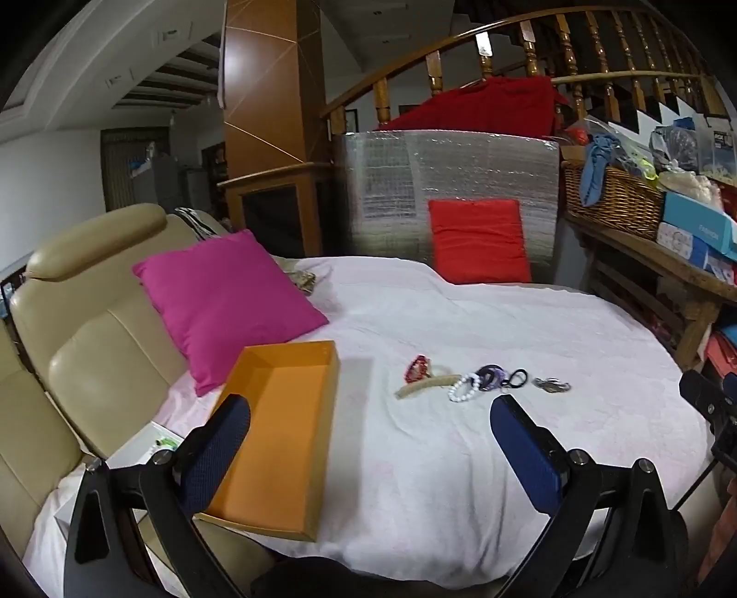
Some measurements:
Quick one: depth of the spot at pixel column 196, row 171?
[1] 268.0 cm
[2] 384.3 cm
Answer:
[2]
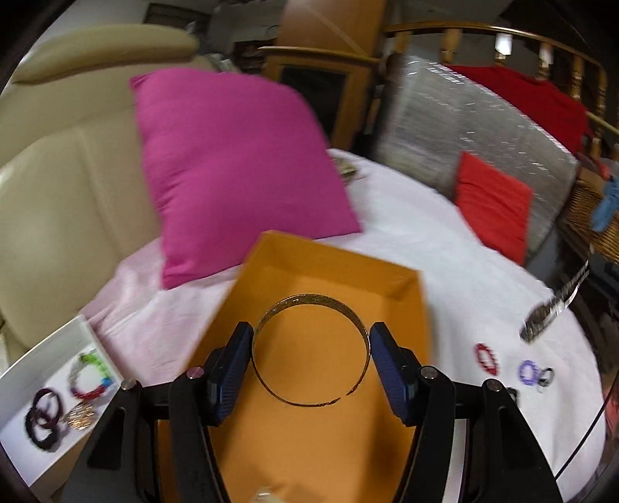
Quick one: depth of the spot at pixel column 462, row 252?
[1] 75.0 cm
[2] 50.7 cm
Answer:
[2]
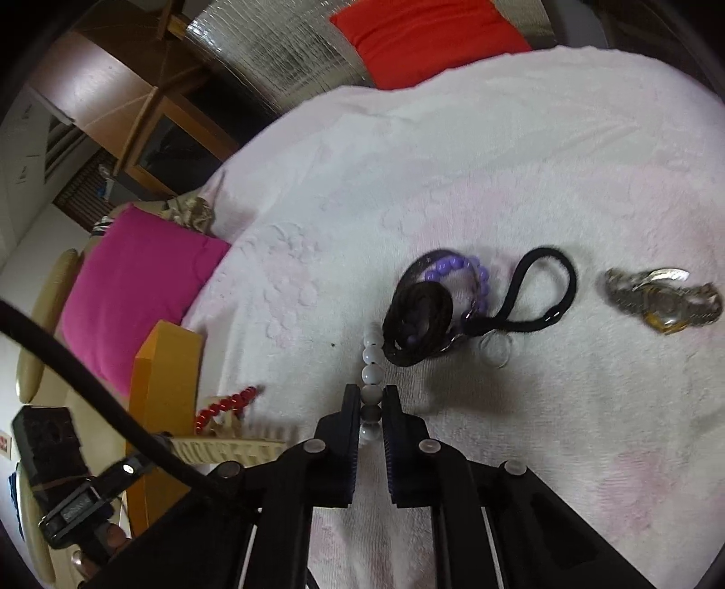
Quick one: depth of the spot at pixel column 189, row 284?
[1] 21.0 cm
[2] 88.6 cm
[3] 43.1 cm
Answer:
[3]
